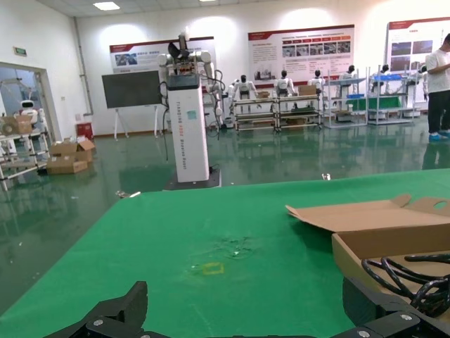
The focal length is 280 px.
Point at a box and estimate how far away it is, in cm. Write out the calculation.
Pixel: (305, 91)
Endpoints: (298, 90), (316, 90)
Size in pixels = 316 - 298 = 18 px
Physical size ~ 38.6 cm
Distance from the camera = focal length * physical size / size in pixels = 280 * 38.6 / 18 = 600.4 cm
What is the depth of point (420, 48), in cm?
630.0
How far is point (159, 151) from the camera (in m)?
5.30
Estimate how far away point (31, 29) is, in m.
5.57
